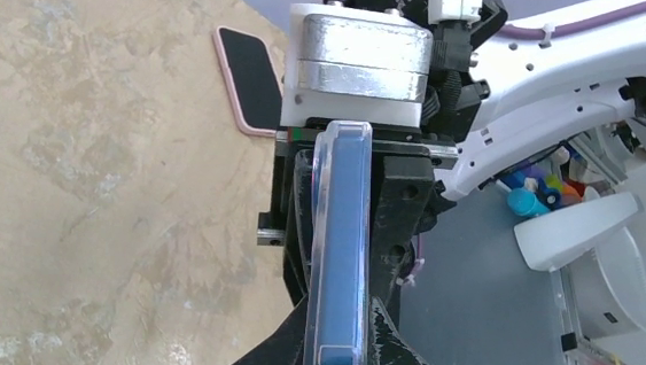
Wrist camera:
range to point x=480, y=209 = 0.839 m
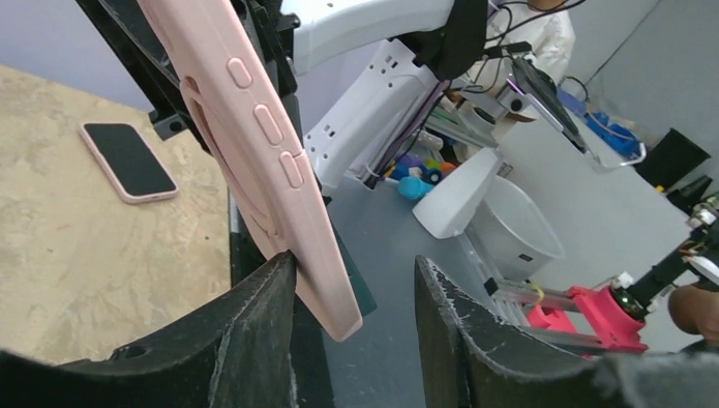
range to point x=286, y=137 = 0.109 m
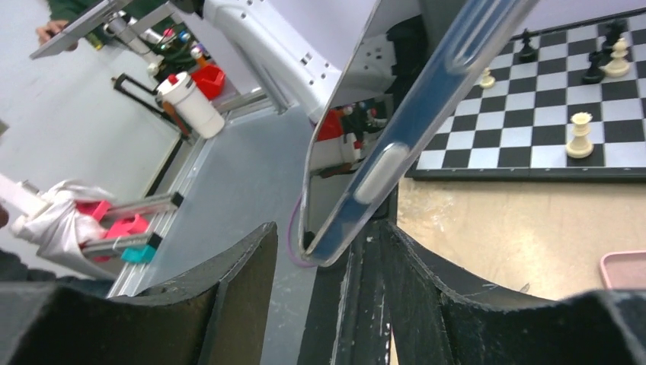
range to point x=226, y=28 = 0.407 m
